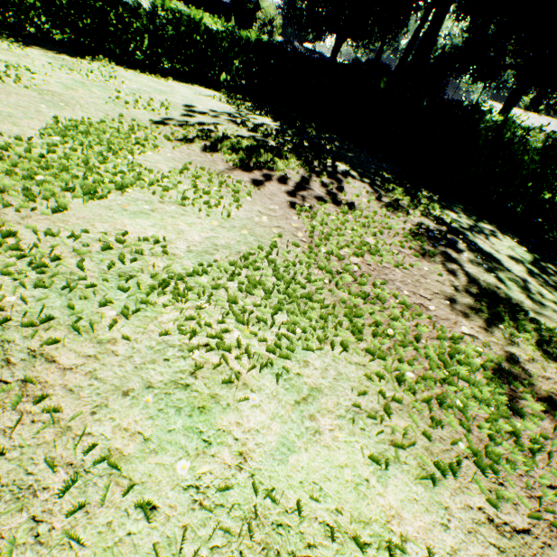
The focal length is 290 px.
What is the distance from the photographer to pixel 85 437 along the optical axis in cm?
169

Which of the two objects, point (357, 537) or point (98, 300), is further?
point (98, 300)

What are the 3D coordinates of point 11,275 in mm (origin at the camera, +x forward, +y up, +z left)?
(2207, 23, 2064)

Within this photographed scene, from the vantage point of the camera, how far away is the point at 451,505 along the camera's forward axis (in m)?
1.95

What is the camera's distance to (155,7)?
37.2ft

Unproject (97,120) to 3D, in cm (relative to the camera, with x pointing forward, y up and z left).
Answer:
(592, 328, 375)

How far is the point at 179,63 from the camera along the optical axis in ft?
40.5

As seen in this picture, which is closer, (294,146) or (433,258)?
(433,258)

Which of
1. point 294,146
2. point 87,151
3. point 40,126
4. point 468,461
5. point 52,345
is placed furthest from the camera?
point 294,146

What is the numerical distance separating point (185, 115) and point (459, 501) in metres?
9.21

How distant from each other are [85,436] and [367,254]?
3838 millimetres

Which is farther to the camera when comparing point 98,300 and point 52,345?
point 98,300

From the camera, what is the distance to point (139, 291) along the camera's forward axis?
255 centimetres

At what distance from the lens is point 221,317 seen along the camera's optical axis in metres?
2.68

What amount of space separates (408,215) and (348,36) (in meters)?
70.0

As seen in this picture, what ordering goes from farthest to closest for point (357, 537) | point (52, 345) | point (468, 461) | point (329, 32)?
point (329, 32)
point (468, 461)
point (52, 345)
point (357, 537)

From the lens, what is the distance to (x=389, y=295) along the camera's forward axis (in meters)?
3.48

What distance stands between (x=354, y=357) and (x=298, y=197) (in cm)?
363

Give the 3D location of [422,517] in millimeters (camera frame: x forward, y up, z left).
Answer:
(1863, -1518, -911)

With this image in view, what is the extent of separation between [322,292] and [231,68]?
14.0 meters

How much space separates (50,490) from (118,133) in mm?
5853

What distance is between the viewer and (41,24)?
9981 millimetres

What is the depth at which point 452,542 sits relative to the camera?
70.9 inches
